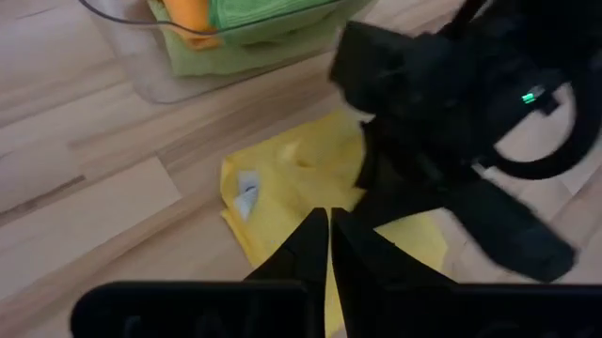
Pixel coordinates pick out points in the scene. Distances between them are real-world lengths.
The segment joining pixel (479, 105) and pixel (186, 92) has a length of 22.8 cm.
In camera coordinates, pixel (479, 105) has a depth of 15.2 cm.
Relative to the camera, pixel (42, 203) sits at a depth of 21.5 cm.
